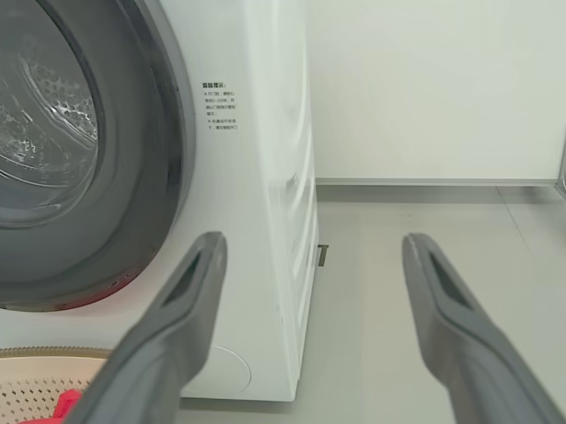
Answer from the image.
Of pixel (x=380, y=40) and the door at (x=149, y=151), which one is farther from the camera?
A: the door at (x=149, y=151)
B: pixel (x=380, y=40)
B: pixel (x=380, y=40)
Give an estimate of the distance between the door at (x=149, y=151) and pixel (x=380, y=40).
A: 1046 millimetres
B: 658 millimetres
B: 658 millimetres
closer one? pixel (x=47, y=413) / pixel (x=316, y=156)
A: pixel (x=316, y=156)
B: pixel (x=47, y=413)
B: pixel (x=47, y=413)
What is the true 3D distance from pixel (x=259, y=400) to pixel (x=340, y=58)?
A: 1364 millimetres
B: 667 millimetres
B: 667 millimetres
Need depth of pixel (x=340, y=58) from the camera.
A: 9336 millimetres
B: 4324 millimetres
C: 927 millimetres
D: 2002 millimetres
C: 927 millimetres
